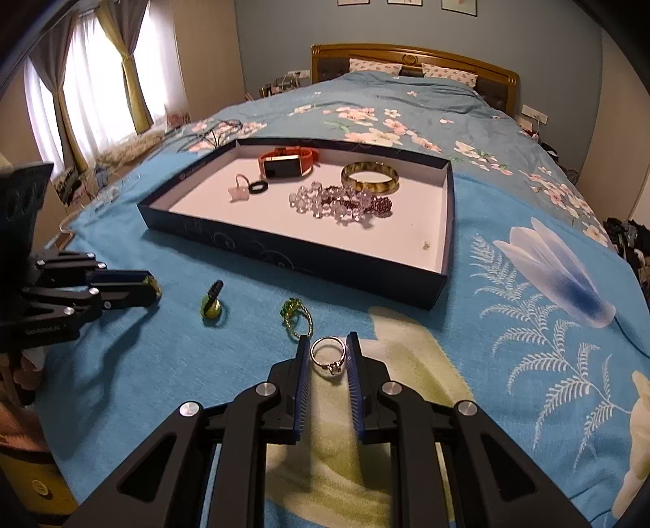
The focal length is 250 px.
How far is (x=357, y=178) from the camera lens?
255 mm

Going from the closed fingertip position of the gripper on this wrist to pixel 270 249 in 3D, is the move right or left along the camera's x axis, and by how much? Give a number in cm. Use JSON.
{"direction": "left", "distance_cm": 3.8}

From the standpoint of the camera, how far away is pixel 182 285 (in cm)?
16.9

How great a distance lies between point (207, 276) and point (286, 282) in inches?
2.49

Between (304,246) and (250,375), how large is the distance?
0.080 m

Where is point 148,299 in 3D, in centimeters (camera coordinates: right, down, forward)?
(-12.9, 1.3, 14.7)

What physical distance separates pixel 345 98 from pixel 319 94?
501mm

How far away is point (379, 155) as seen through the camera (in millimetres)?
258

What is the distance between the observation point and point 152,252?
0.199m

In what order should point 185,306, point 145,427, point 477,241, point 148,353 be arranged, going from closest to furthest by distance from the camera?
point 145,427 < point 148,353 < point 185,306 < point 477,241

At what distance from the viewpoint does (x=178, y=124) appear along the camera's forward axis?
1820 mm

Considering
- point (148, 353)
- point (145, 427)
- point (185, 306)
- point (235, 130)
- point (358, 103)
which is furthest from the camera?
point (235, 130)

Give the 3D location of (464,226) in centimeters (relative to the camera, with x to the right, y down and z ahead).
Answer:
(12.4, -4.9, 19.7)

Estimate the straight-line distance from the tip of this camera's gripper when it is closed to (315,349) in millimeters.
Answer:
9

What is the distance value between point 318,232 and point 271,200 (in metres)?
0.072

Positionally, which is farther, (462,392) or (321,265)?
(321,265)

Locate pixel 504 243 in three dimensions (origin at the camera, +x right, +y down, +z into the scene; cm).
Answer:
(16.1, -3.4, 18.2)

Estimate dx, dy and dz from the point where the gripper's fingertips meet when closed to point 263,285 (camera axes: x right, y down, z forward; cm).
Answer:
(-4.4, -3.4, 3.6)

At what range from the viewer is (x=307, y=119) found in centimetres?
56.3

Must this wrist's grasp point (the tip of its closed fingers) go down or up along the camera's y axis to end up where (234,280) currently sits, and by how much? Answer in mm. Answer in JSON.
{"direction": "up", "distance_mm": 37}

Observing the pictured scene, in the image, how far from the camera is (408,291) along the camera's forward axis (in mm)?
140

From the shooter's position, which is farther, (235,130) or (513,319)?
(235,130)

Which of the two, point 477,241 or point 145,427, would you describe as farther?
point 477,241

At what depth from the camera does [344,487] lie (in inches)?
3.34

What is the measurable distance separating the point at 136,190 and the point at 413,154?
414 mm

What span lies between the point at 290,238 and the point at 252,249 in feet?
0.129

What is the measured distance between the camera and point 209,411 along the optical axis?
71 millimetres
